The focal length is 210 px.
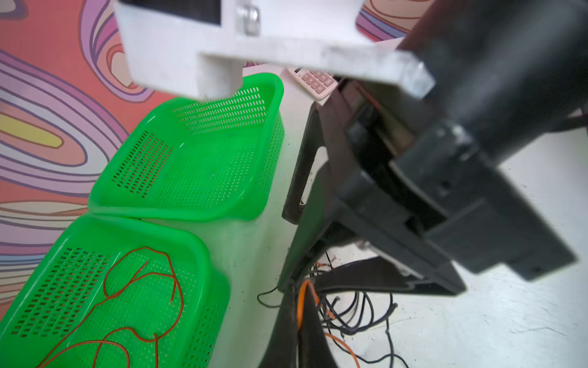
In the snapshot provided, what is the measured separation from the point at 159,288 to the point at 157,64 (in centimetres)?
40.3

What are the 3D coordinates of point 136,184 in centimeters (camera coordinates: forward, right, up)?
(44.8, -34.7, -0.8)

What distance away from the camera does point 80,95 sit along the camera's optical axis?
0.40 meters

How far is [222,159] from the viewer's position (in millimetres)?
445

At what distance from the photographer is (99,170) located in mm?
433

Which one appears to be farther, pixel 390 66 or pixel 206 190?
pixel 206 190

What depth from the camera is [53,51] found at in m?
0.37

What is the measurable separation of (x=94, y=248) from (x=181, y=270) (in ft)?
0.67

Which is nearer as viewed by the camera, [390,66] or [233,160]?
[390,66]

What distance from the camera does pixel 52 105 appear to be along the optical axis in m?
0.37

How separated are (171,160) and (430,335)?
569 mm

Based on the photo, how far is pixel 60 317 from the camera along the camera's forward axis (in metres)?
0.36

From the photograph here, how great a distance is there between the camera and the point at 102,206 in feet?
1.21

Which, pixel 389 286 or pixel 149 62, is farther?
pixel 389 286

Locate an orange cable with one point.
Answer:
[302, 297]

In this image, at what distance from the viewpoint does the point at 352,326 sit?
0.23 metres

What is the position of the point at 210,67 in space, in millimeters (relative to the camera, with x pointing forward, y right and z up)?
(64, -26, 33)

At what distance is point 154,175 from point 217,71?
1.695ft
